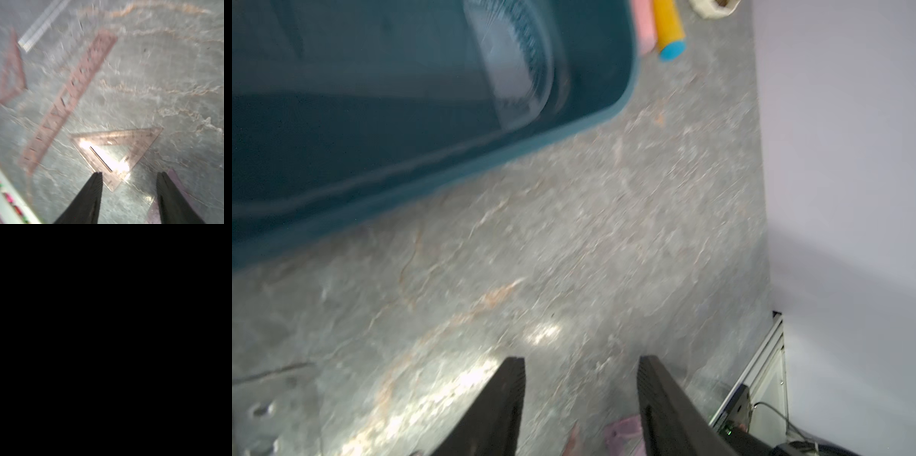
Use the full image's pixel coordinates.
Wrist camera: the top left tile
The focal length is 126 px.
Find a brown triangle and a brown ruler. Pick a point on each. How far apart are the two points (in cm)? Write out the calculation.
Brown triangle: pixel (118, 143), depth: about 14.7 cm
Brown ruler: pixel (68, 100), depth: about 17.1 cm
Difference in the image plane: about 8.5 cm
Depth difference = 17.1 - 14.7 = 2.4 cm
Total distance = sqrt(difference in the image plane^2 + depth difference^2) = sqrt(8.5^2 + 2.4^2) = 8.8 cm
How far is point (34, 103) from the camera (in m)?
0.185
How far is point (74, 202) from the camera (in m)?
0.070
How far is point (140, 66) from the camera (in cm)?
15.3
